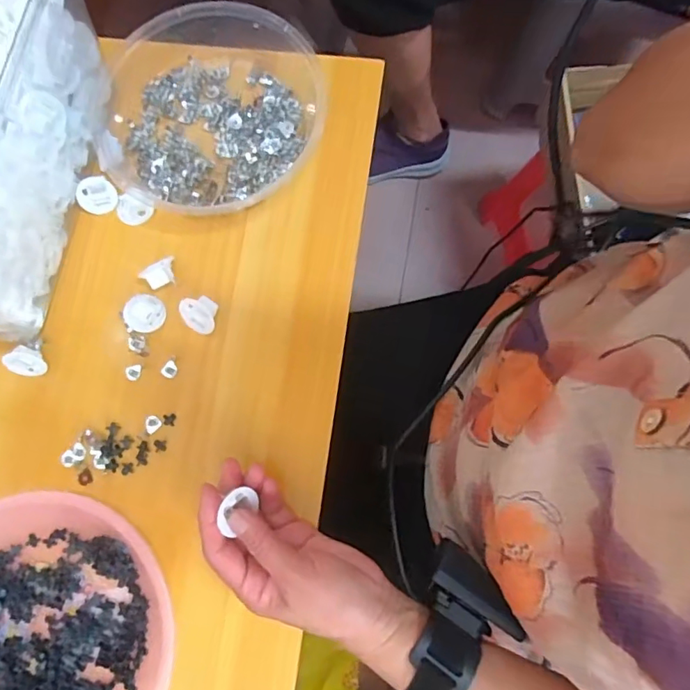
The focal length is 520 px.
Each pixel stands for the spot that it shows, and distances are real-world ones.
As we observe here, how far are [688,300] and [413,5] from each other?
0.582 meters

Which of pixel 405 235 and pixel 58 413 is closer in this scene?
pixel 58 413

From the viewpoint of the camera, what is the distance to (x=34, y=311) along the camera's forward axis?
1.323 ft

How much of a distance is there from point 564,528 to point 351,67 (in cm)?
39.0

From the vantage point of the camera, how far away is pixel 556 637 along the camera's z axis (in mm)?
327

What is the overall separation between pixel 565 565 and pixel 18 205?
44.3 cm

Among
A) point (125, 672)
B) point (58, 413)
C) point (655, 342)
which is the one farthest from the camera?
point (58, 413)

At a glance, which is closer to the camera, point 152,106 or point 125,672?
point 125,672

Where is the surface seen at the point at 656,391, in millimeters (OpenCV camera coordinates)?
(146, 22, 269)

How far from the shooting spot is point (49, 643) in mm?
362

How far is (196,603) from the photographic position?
0.429m

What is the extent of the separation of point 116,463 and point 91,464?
0.77 inches

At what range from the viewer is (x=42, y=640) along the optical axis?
362mm

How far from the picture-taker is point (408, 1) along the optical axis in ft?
2.184

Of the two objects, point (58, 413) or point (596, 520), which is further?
point (58, 413)

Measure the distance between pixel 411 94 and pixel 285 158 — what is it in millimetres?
435

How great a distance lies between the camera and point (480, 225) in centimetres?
96.0

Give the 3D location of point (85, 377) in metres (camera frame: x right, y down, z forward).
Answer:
(-0.215, 0.027, 0.405)

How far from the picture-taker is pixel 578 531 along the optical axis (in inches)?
12.06

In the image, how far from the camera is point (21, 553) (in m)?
0.373

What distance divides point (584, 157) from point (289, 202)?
20.4cm

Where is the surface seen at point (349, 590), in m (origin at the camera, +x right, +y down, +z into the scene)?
(0.001, 0.152, 0.327)

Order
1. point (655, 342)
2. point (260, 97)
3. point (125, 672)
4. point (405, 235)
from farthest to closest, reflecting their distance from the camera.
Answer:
point (405, 235) → point (260, 97) → point (125, 672) → point (655, 342)
